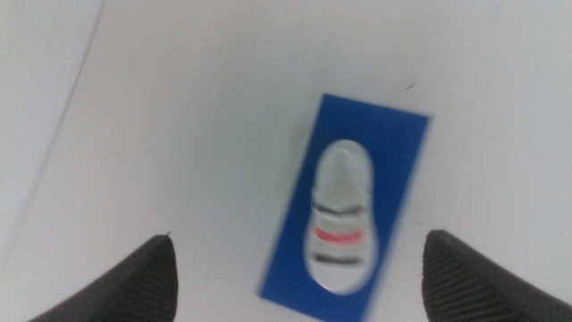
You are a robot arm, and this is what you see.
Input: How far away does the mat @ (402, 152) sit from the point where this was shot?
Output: Around 354 millimeters.
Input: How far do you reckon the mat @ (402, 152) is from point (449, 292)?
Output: ~262 millimeters
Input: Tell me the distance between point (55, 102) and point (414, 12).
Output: Approximately 379 millimeters.
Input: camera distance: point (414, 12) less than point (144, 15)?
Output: yes
